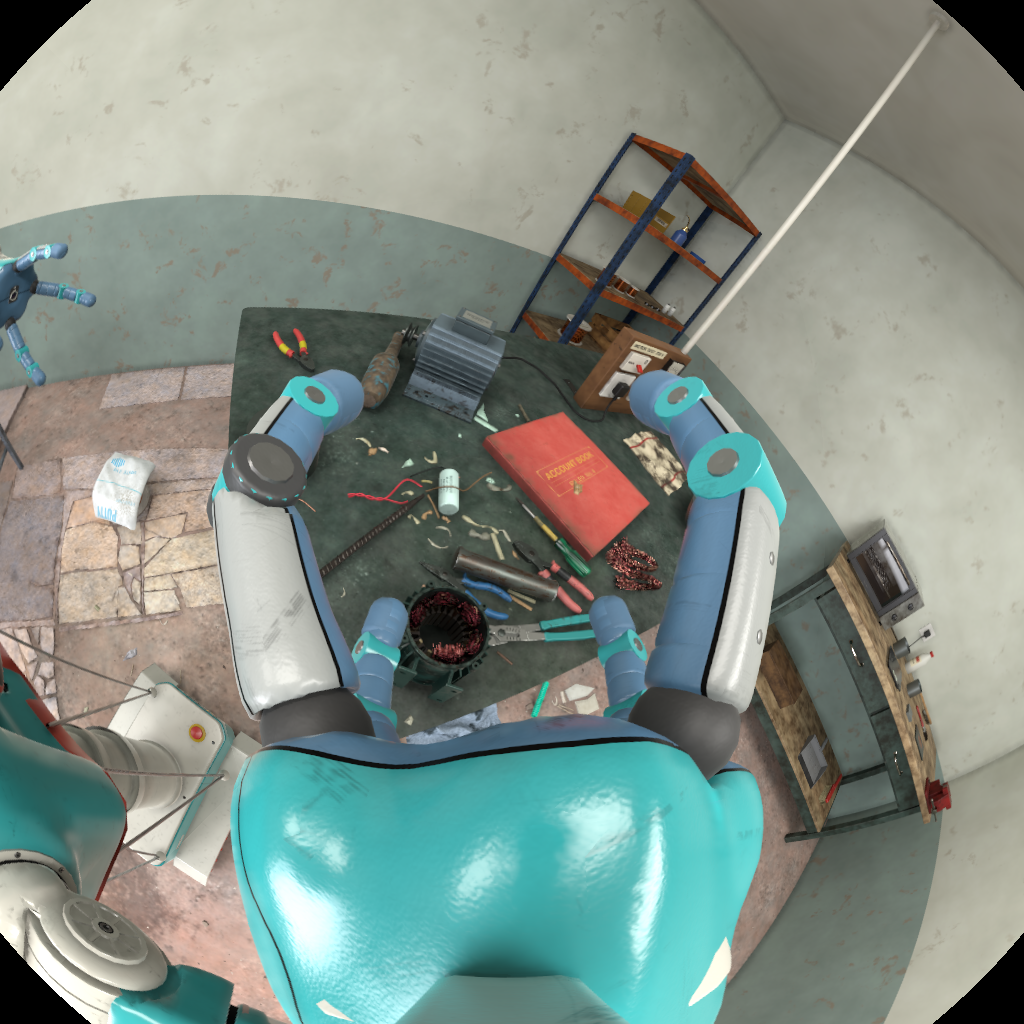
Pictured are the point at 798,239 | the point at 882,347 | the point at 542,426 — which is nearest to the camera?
the point at 542,426

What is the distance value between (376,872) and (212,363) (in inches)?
91.36

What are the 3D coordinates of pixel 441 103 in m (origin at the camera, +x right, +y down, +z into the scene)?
(-0.290, -1.681, 1.006)

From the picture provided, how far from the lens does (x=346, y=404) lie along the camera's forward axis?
9.0 cm

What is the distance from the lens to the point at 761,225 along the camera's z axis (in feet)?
5.61

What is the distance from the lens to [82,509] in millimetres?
887

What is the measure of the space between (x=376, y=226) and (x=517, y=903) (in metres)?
2.04

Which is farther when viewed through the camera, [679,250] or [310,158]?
[679,250]

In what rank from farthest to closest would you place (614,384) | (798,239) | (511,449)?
1. (798,239)
2. (614,384)
3. (511,449)

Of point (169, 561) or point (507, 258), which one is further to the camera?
point (507, 258)

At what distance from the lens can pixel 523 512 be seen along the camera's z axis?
705 millimetres

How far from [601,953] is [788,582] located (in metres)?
2.60

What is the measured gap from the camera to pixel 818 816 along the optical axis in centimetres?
125.3

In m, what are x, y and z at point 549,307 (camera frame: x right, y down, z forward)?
(0.237, -1.293, 2.293)

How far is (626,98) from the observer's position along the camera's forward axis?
1146 mm

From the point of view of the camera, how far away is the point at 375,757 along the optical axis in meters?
0.04

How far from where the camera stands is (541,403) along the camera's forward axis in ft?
3.15

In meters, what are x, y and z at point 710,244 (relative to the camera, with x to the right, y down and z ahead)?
(1.337, -1.802, 2.036)

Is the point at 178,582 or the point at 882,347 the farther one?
the point at 882,347

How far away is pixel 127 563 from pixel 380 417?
1.18m

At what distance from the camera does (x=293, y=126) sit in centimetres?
84.9

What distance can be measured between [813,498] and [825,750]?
154.6 centimetres

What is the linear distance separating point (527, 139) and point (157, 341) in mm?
2008
